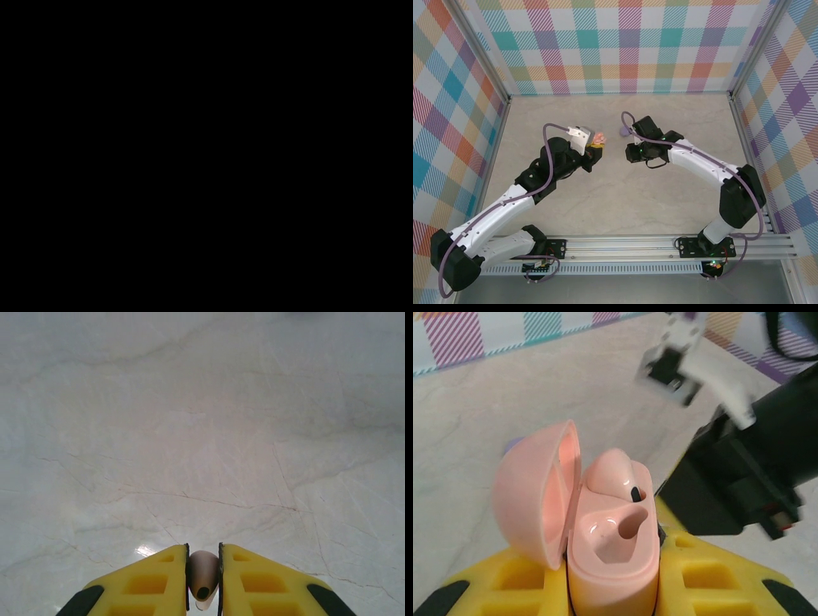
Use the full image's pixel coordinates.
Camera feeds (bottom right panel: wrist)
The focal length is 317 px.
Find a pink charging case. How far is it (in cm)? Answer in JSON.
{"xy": [609, 555], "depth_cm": 7.0}
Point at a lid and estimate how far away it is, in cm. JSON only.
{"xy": [533, 490], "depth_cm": 6.1}
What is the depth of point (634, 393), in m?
0.567
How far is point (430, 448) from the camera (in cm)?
42.2
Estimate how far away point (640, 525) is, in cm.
7.2
